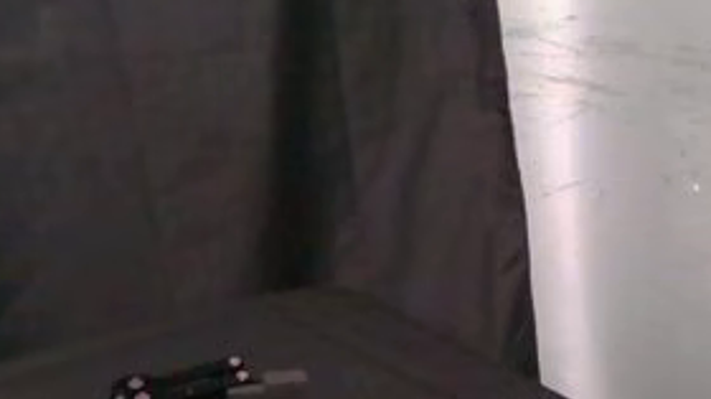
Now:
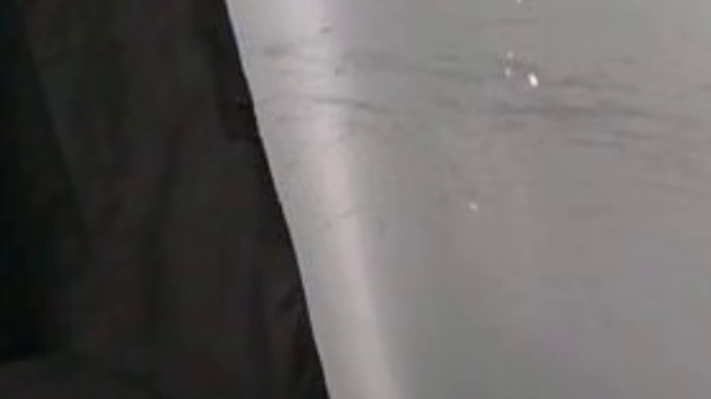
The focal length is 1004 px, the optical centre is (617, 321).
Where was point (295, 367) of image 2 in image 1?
[514, 319]
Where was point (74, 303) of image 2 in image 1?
[340, 244]
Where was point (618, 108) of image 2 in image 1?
out of view
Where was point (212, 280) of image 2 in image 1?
[453, 234]
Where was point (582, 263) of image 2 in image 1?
out of view
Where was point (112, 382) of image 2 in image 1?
[383, 313]
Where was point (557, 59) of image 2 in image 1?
out of view
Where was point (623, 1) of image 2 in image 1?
out of view
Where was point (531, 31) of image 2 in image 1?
out of view
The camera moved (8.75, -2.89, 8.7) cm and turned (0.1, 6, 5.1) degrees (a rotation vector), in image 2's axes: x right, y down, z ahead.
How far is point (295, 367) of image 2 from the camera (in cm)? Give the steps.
In image 1: (514, 319)
Lens distortion: small
Corrected for the turn = (514, 319) rotated by (-0.1, -6, -5.1) degrees = (407, 335)
Disparity in x = 407 - 295 = 112 px
Pixels from centre = 407 - 617 = -210 px
Depth = (focal length · move right - pixels from centre · move ahead) / disparity = (1004 · 8.75 - (-210) · 8.7) / 112 = (8785 - (-1827)) / 112 = 10612 / 112 = 94.8 cm
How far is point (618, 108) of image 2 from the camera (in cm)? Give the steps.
In image 1: out of view, so can't triangulate
Depth by eye ≈ 72.1 cm
